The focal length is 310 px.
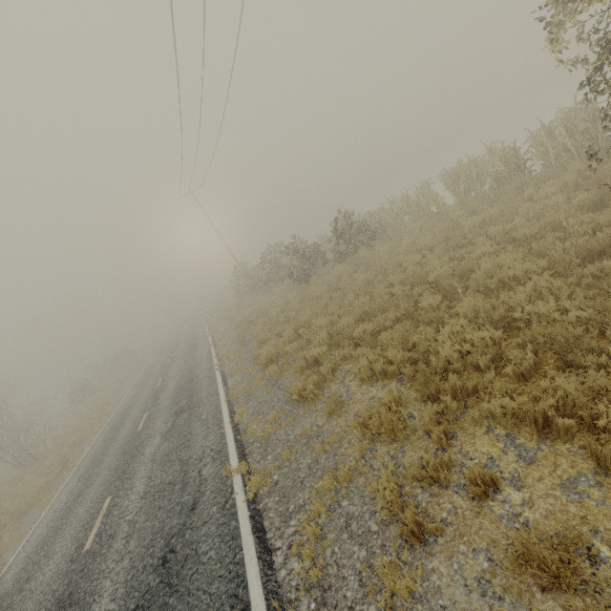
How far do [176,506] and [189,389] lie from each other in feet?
24.8

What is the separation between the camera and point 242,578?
13.0 feet

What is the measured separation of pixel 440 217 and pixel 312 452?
13308 millimetres

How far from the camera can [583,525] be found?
2.67 metres

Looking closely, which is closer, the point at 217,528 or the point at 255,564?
the point at 255,564

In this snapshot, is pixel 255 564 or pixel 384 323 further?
pixel 384 323

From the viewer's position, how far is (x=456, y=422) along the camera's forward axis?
13.9ft

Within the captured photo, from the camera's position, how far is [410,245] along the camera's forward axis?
11727 millimetres

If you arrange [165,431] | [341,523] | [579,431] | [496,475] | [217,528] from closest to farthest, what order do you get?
[496,475] < [579,431] < [341,523] < [217,528] < [165,431]

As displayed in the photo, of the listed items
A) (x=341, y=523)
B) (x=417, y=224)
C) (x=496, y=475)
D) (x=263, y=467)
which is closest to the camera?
(x=496, y=475)

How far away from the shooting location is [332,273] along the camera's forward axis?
609 inches

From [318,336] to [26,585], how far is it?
28.7 ft

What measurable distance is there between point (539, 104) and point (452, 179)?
29119 millimetres

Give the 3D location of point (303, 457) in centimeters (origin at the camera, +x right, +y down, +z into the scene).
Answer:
(-4, 276, 554)

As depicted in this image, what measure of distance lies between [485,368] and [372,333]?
3.31m

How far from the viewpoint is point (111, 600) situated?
4828 millimetres

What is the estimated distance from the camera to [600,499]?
2.76 meters

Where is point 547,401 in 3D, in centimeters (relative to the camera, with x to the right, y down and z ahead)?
(282, 112, 356)

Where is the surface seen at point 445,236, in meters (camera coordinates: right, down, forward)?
(5.05, -2.50, 11.02)

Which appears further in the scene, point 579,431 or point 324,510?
point 324,510

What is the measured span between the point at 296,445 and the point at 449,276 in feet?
18.7
